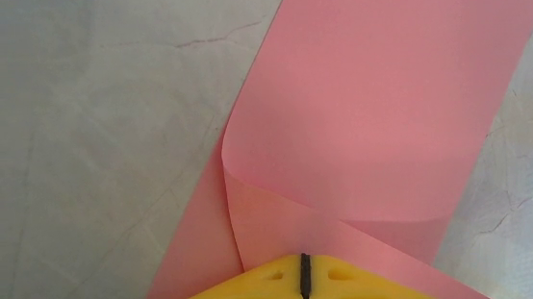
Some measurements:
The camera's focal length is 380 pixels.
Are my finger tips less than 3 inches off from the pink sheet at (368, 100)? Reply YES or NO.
YES
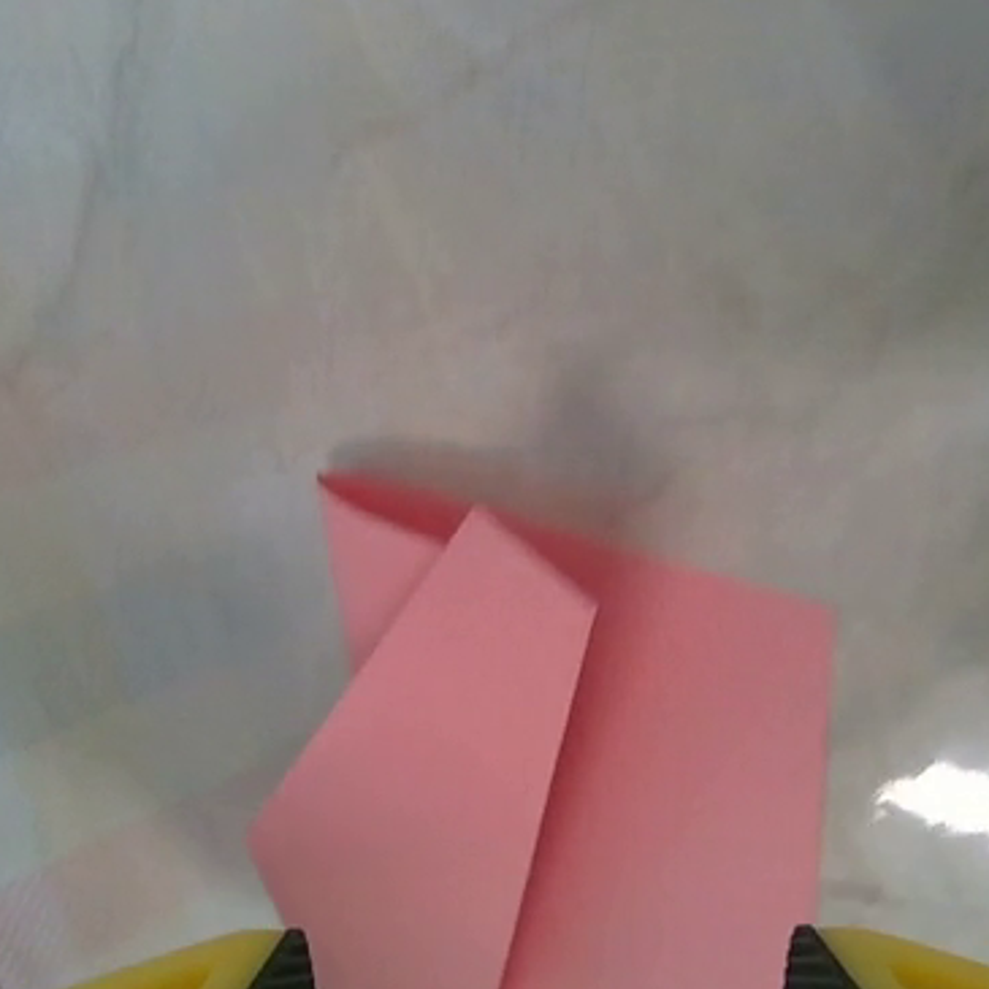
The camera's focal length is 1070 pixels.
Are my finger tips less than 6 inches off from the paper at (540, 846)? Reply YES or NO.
YES
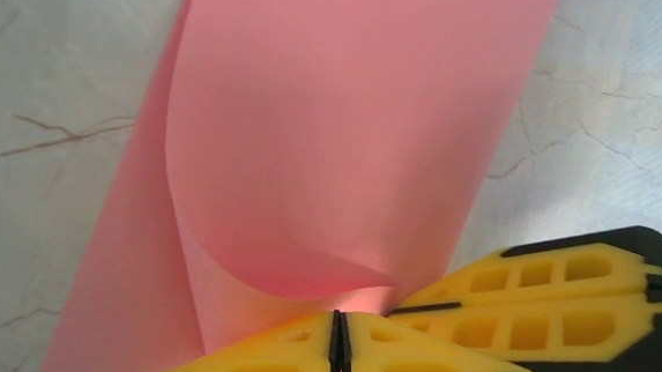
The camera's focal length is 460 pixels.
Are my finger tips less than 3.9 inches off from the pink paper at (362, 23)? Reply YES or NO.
YES
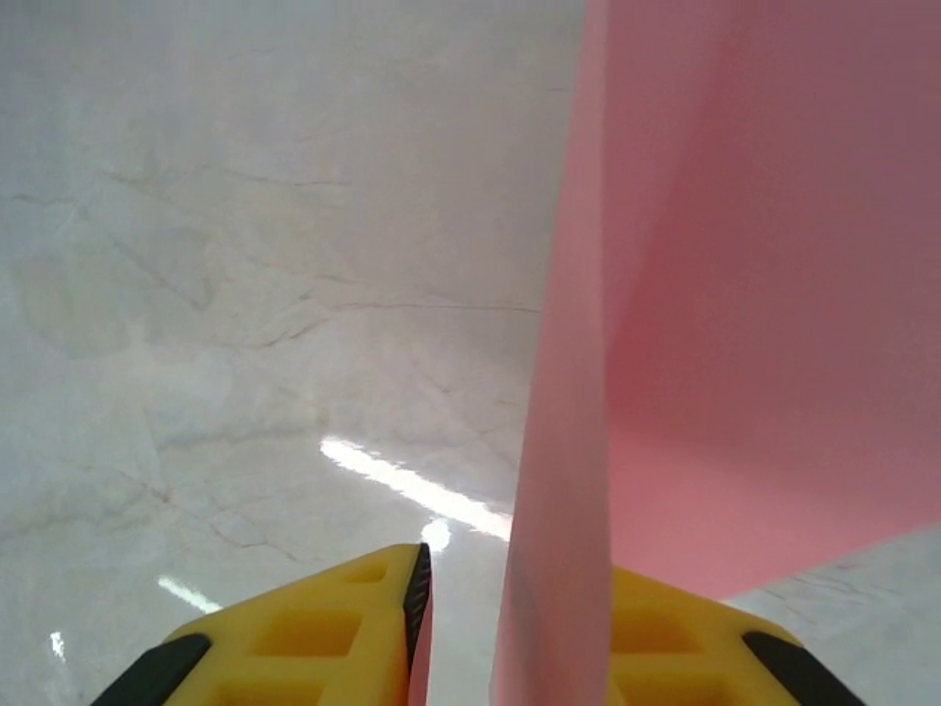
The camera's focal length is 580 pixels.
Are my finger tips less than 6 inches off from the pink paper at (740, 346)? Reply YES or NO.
YES
